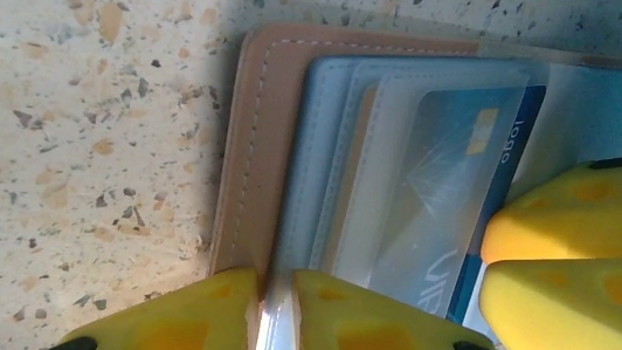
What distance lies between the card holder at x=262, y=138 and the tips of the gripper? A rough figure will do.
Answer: 3 centimeters
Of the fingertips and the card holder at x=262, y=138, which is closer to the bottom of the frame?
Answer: the fingertips
